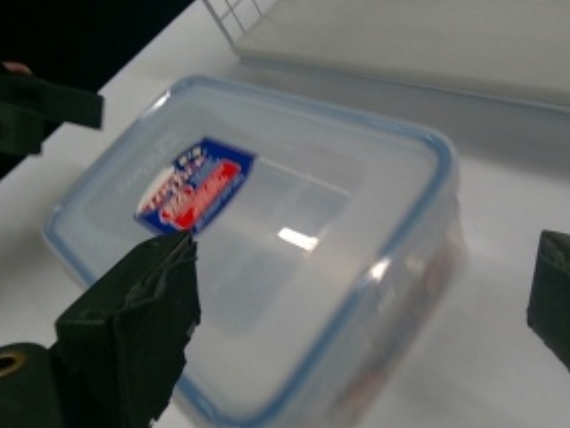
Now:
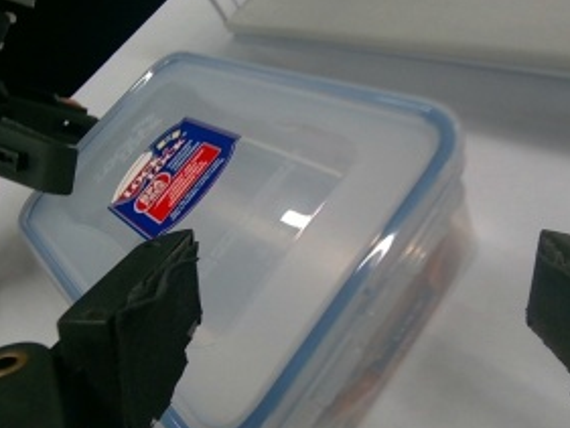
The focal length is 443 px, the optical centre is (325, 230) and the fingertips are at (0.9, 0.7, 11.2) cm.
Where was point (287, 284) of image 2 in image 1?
[302, 289]
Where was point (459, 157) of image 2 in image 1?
[455, 178]
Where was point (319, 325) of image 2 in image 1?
[333, 323]
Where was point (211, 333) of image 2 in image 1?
[235, 330]
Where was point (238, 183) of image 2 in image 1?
[256, 199]
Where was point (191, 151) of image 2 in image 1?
[213, 167]
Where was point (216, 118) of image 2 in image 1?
[234, 138]
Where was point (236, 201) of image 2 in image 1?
[255, 215]
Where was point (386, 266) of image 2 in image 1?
[391, 273]
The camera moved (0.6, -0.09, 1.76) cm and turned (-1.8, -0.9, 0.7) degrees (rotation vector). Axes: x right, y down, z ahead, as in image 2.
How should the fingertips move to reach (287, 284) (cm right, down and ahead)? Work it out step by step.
Match in image 1: (302, 289)
Lens distortion: small
Corrected for the turn = (302, 289) rotated by (1.8, 0.9, -0.7) degrees = (310, 275)
Parallax in x = 310 - 287 = 23 px
Pixels from centre = 310 - 325 = -15 px
Depth = (focal length × move right - pixels from centre × move ahead) / parallax = (443 × 0.6 - (-15) × 1.76) / 23 = (265.8 - (-26.4)) / 23 = 292.2 / 23 = 12.7 cm
Right of the camera = (x - centre x) × depth / focal length = (287 - 325) × 12.7 / 443 = -1.1 cm
Down from the camera = (y - centre y) × depth / focal length = (284 - 230) × 12.7 / 443 = 1.5 cm
Offset = (right, down, depth) - fingertips = (-1.1, 1.5, 12.7) - (0.9, 0.7, 11.2) = (-2.0, 0.8, 1.5) cm
If I closed now, would that point be between the fingertips? maybe
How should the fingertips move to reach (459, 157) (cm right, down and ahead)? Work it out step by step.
Match in image 1: (455, 178)
Lens distortion: small
Corrected for the turn = (455, 178) rotated by (1.8, 0.9, -0.7) degrees = (462, 162)
Parallax in y = 162 - 157 = 5 px, too small to triangulate
Estimated depth ≈ 12.7 cm
Right of the camera = (x - centre x) × depth / focal length = (459 - 325) × 12.7 / 443 = 3.8 cm
Down from the camera = (y - centre y) × depth / focal length = (157 - 230) × 12.7 / 443 = -2.1 cm
Offset = (right, down, depth) - fingertips = (3.8, -2.1, 12.7) - (0.9, 0.7, 11.2) = (2.9, -2.8, 1.5) cm
If I closed now, would that point be between the fingertips? no
